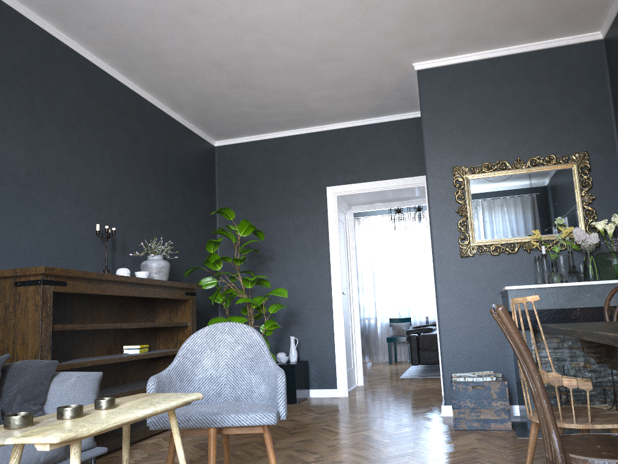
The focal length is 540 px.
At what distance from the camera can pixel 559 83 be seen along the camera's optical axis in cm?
440

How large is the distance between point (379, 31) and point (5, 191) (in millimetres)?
2908

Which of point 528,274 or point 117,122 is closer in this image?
point 528,274

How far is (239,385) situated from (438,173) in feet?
8.82

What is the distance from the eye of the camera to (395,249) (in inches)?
403

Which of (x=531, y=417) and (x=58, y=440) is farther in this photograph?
(x=531, y=417)

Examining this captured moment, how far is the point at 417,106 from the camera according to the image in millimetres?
5690

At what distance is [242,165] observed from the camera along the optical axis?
6.35 meters

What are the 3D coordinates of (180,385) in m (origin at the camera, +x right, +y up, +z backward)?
(-0.64, -0.72, -2.65)

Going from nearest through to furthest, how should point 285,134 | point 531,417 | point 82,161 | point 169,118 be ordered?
point 531,417, point 82,161, point 169,118, point 285,134

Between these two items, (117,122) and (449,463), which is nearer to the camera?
(449,463)

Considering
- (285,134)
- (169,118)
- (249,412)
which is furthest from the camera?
(285,134)

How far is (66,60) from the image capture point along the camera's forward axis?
4031 millimetres

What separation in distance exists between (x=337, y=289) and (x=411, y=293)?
457 cm

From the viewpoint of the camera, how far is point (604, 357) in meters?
2.38

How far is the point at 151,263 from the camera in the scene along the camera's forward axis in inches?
173

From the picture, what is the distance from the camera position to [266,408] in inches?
96.3

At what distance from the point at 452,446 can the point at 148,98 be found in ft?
13.1

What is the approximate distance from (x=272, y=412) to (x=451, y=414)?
2.37m

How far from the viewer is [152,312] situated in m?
4.78

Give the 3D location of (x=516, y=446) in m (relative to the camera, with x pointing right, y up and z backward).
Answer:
(1.24, -1.23, -3.19)

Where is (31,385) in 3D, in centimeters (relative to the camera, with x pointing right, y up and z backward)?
(-128, -67, -247)

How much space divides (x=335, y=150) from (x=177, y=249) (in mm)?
2075
